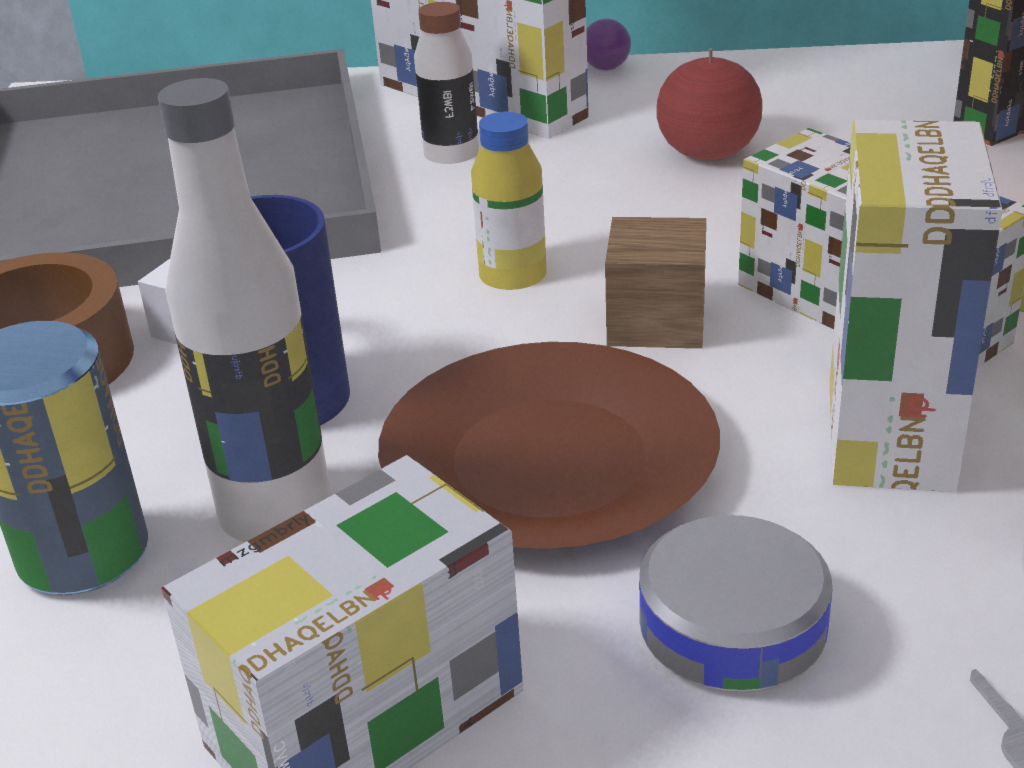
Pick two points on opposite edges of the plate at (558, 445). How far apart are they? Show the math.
True span: about 17.9 cm
Edge pixels: (378, 445), (719, 445)
Apparent span = 719 - 378 = 341 px
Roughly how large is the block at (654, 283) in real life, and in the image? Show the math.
True span: about 7.9 cm
Edge pixels: (653, 346), (656, 217)
Apparent span = sqrt((656 - 653)^2 + (346 - 217)^2) = 129 px
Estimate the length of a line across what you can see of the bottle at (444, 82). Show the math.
True span: about 4.1 cm
Edge pixels: (417, 85), (473, 80)
Apparent span = sqrt((473 - 417)^2 + (85 - 80)^2) = 56 px
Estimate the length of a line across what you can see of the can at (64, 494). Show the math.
True span: about 13.3 cm
Edge pixels: (19, 324), (90, 590)
Apparent span = sqrt((90 - 19)^2 + (590 - 324)^2) = 275 px
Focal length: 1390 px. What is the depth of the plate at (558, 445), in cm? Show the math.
Depth = focal length * true span / apparent span = 1390 * 17.9 / 341 = 73.0 cm
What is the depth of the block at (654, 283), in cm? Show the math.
Depth = focal length * true span / apparent span = 1390 * 7.9 / 129 = 85.1 cm
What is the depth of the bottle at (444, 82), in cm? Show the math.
Depth = focal length * true span / apparent span = 1390 * 4.1 / 56 = 101.8 cm
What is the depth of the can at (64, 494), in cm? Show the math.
Depth = focal length * true span / apparent span = 1390 * 13.3 / 275 = 67.2 cm
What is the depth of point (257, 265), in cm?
62.9
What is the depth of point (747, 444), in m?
0.751
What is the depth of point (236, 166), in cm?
61.3
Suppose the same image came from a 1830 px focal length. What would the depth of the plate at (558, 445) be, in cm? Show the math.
Depth = focal length * true span / apparent span = 1830 * 17.9 / 341 = 96.1 cm
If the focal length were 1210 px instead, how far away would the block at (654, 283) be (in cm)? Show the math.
Depth = focal length * true span / apparent span = 1210 * 7.9 / 129 = 74.1 cm
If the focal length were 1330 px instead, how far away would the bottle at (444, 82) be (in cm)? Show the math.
Depth = focal length * true span / apparent span = 1330 * 4.1 / 56 = 97.4 cm
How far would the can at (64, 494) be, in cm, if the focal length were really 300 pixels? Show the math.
Depth = focal length * true span / apparent span = 300 * 13.3 / 275 = 14.5 cm
